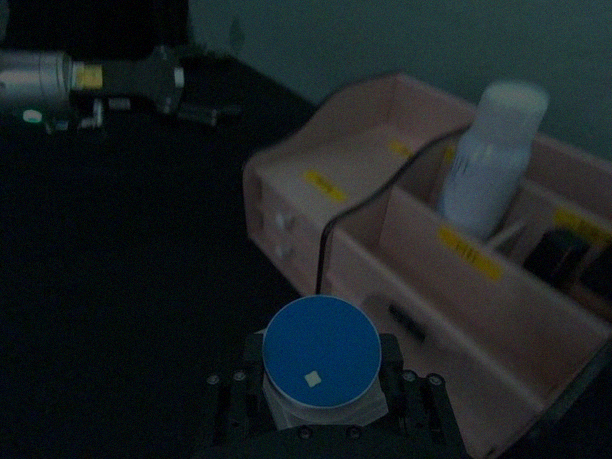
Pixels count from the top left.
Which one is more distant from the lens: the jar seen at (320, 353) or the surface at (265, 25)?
The surface at (265, 25).

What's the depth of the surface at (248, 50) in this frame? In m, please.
0.779 m.

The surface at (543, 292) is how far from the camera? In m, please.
0.220 m.

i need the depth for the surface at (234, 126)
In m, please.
0.585 m.

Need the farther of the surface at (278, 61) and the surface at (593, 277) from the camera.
The surface at (278, 61).

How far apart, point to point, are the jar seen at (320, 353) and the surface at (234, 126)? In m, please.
0.497 m.

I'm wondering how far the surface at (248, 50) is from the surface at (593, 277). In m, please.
0.747 m.

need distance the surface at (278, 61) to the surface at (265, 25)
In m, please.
0.069 m.

